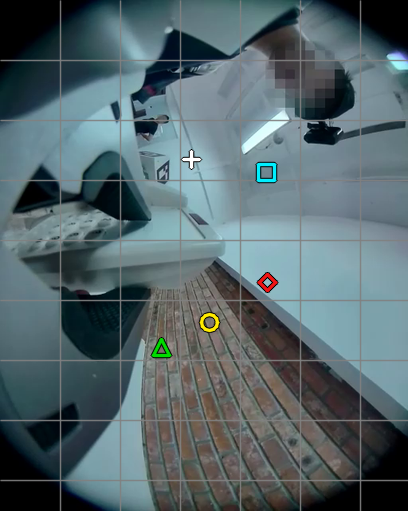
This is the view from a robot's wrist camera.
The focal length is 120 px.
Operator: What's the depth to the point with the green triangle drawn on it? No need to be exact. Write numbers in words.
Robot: fifty-two centimetres
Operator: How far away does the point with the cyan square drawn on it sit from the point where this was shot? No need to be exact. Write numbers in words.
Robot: two hundred five centimetres
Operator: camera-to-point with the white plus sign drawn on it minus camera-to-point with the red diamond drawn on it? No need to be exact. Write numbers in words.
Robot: one hundred eighty-four centimetres
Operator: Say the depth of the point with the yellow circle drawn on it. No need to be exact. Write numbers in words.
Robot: sixty-two centimetres
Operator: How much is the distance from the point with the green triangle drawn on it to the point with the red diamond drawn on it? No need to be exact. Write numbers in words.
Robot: sixty-five centimetres
